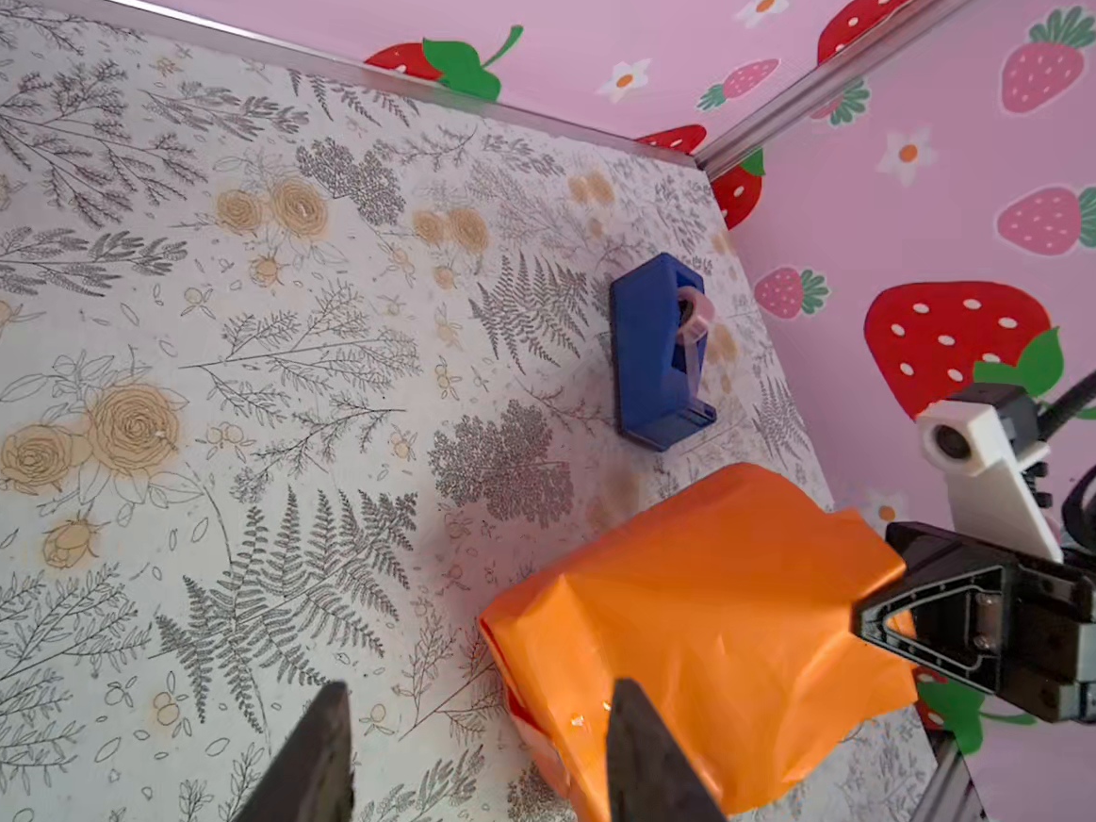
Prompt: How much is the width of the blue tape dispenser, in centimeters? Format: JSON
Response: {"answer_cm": 8}

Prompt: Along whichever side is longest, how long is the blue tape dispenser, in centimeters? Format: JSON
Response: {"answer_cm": 16}

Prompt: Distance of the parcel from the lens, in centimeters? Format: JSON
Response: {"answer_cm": 31}

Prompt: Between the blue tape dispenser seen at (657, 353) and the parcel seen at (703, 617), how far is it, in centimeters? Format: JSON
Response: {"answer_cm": 25}

